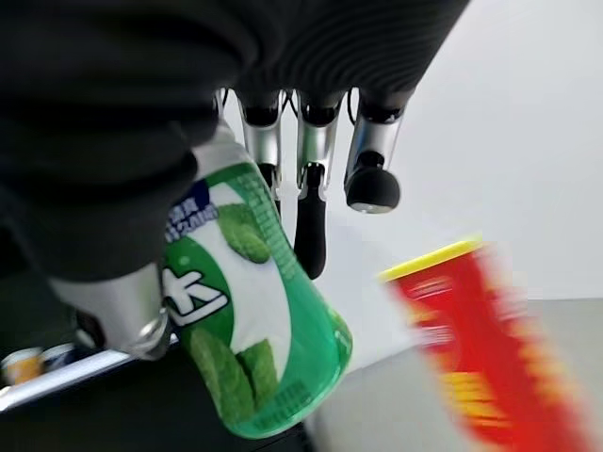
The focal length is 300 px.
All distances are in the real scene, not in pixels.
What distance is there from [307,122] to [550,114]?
2.539 feet

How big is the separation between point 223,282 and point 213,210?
0.85 inches

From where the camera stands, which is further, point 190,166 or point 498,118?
point 498,118

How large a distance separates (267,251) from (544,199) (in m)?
0.810

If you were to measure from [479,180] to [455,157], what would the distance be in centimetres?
7.3

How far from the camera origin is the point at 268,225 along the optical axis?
0.095 metres

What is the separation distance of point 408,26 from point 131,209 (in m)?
0.067

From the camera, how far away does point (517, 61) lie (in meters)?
0.616

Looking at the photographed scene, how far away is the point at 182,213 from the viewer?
8.5 centimetres

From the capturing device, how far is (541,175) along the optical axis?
649 mm

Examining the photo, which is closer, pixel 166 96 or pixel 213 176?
pixel 166 96

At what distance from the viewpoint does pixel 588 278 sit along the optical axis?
2.258ft

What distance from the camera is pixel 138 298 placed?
7.3 centimetres

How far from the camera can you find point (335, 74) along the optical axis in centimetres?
7.5

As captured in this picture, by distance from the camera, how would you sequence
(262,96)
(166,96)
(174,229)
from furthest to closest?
(262,96) > (174,229) > (166,96)

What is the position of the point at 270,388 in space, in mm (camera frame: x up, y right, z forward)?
(-45, -5, 90)

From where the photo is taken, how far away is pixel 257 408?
90 millimetres

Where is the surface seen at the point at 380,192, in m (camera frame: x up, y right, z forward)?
(0.019, 0.037, 0.117)

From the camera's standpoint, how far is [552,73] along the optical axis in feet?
2.029

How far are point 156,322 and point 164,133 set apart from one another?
0.172 ft

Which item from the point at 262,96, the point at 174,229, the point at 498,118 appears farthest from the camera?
the point at 498,118

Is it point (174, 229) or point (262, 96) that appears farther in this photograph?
point (262, 96)

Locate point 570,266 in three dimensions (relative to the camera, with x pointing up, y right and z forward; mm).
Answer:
(-59, 652, 683)
